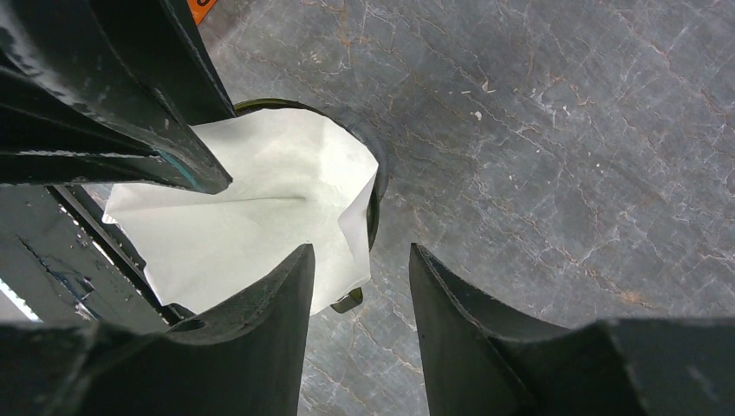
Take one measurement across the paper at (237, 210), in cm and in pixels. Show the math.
True size ≈ 11.1 cm
Endpoints: (106, 210), (366, 211)
Apparent size = √((366 - 106)² + (211 - 210)²) = 260 px
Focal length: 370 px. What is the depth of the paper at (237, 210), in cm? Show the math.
Distance from the camera = focal length · true size / apparent size = 370 · 11.1 / 260 = 15.8 cm
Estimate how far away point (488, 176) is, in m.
0.345
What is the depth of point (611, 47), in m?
0.314
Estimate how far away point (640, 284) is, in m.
0.355
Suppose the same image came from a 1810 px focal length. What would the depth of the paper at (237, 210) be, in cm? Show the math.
Distance from the camera = focal length · true size / apparent size = 1810 · 11.1 / 260 = 77.3 cm
